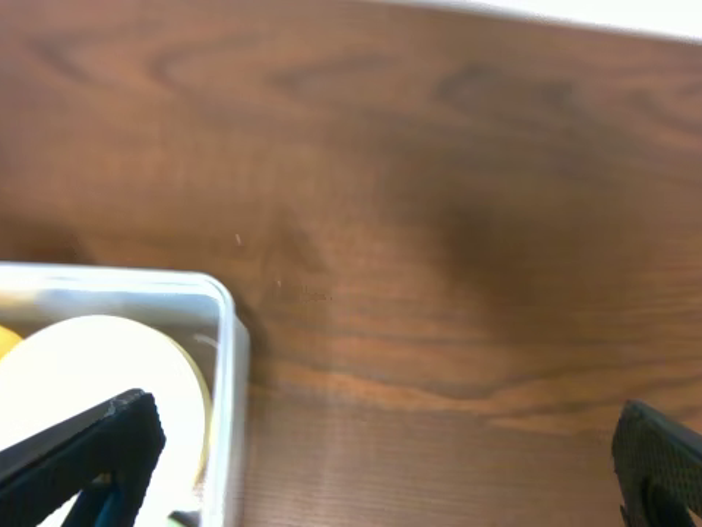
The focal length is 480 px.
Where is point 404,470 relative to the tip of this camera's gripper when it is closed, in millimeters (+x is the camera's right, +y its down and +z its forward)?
(29, 101, 213)

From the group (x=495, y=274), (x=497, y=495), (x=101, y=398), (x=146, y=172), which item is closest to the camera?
(x=101, y=398)

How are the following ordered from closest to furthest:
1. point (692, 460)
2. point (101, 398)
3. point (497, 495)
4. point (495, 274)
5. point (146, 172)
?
point (692, 460) < point (101, 398) < point (497, 495) < point (495, 274) < point (146, 172)

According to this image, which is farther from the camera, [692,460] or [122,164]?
[122,164]

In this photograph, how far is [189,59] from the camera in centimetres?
40.1

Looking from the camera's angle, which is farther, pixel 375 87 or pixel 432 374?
pixel 375 87

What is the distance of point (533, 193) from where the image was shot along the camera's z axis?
0.363 meters

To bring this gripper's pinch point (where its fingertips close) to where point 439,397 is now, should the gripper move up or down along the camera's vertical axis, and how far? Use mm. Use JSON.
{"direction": "down", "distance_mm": 57}

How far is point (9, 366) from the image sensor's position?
263 millimetres

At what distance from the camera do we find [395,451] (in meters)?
0.311

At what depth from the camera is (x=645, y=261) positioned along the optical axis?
34.6 cm

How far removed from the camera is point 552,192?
14.29 inches

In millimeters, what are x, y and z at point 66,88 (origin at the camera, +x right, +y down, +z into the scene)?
(-229, -141, 395)

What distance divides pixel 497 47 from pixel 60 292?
375mm

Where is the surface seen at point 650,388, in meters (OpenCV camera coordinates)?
(0.210, 0.088, 0.319)

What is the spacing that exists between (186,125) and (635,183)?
36.1 centimetres

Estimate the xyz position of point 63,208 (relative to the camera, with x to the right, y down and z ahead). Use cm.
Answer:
(-21.3, -4.1, 36.5)

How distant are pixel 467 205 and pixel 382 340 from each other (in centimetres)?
12.2

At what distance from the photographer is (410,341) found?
1.089 ft

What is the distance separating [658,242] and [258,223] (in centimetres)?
30.7

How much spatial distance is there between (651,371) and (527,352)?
9.0 cm

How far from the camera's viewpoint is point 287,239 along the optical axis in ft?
1.166

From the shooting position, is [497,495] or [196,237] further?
[196,237]

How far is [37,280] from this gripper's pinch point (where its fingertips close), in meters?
0.228

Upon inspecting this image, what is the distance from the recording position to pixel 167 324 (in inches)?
12.60

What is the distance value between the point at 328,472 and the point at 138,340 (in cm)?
14.4

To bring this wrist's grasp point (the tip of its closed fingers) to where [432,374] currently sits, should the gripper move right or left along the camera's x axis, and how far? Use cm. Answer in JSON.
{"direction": "right", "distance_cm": 5.1}
